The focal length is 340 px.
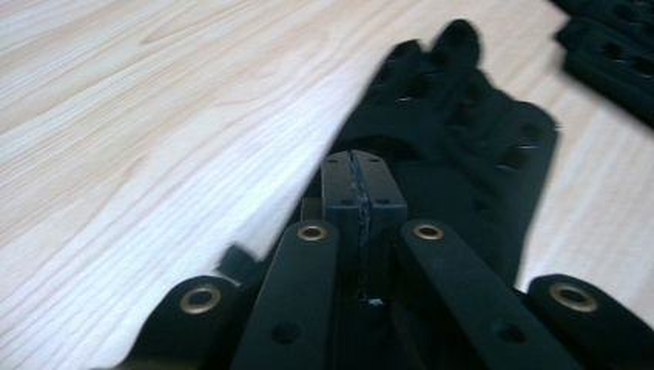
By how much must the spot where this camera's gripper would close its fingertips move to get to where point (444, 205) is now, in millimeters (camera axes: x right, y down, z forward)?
(41, 1, 31)

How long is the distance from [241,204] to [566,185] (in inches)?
6.18

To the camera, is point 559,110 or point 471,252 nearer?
point 471,252

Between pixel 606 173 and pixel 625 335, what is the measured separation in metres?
0.15

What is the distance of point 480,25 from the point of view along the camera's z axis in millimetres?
208

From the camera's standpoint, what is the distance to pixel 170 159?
16.0 cm

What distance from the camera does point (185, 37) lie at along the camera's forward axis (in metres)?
0.19

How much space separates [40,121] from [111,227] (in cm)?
7.3

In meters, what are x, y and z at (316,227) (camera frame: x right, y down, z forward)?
(-0.002, 0.010, 0.080)

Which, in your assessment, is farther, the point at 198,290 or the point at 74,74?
the point at 74,74

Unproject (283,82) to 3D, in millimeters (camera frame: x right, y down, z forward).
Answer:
(-24, -56, 181)

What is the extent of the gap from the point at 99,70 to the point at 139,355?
18.5 centimetres

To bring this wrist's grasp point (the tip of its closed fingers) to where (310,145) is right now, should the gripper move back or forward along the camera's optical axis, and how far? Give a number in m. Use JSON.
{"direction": "forward", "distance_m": 0.052}

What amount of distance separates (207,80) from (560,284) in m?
0.18

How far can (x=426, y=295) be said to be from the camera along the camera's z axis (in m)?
0.06

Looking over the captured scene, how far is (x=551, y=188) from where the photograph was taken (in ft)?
0.53

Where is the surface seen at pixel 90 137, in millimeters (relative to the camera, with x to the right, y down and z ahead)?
(-116, -23, 163)

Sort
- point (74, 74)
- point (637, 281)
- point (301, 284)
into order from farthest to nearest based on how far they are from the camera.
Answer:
point (74, 74)
point (637, 281)
point (301, 284)

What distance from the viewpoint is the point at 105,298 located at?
0.13 metres

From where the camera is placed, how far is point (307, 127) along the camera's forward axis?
17.0 centimetres

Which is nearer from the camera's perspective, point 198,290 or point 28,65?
point 198,290

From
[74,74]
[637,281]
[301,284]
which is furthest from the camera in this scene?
[74,74]

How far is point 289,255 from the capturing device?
0.07 m

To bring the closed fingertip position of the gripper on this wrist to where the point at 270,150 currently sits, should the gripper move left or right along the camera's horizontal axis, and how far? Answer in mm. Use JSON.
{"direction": "left", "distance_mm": 37}

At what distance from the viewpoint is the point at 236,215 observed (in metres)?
0.15

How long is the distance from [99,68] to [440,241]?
0.20m

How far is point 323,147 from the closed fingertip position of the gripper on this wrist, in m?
0.06
